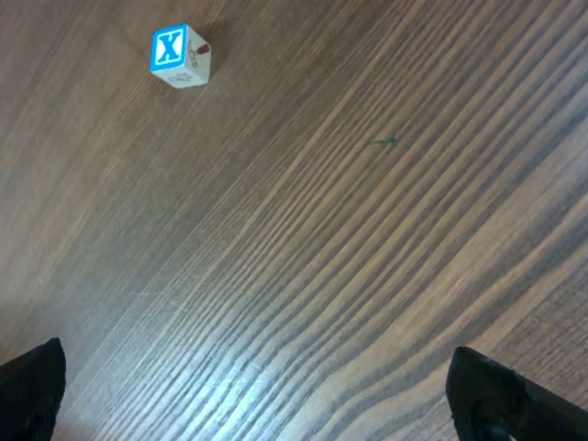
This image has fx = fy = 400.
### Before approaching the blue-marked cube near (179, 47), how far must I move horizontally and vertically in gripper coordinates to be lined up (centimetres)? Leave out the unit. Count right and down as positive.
(-5.2, -6.6)

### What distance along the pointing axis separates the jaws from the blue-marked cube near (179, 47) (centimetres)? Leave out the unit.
21.4

